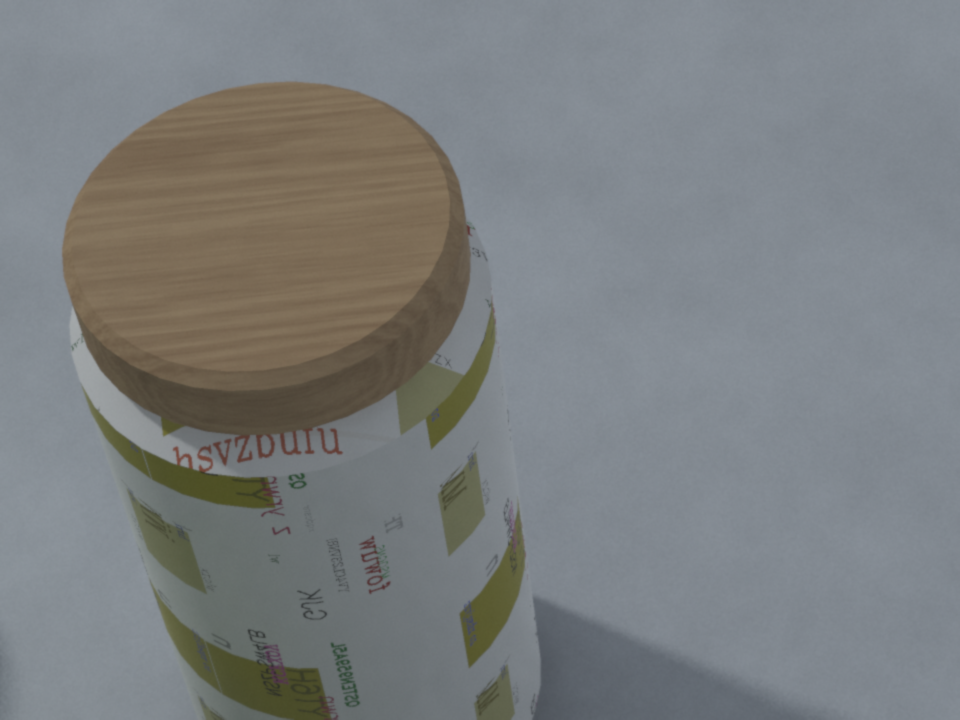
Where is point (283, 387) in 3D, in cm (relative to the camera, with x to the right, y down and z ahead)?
(-2.8, 0.4, 36.5)

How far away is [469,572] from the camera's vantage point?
1.381 ft

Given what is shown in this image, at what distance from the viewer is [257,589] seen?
404 mm

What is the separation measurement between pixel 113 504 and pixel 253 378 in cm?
17.0

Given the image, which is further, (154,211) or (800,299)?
(800,299)

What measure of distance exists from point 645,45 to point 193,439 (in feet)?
0.809

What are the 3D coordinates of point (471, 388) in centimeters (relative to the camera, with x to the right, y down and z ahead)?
(-0.1, 0.4, 39.1)

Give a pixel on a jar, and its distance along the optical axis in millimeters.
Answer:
(306,409), 370 millimeters

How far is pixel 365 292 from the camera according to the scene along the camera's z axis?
37.2 cm

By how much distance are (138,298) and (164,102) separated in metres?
0.229

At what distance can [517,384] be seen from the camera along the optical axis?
0.537m

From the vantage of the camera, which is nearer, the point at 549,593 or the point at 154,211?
the point at 154,211

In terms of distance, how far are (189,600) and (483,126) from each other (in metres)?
0.197

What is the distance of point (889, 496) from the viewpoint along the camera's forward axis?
51.2cm

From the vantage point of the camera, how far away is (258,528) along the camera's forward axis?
38.9cm

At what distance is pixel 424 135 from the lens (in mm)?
391

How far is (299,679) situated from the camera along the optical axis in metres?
0.425
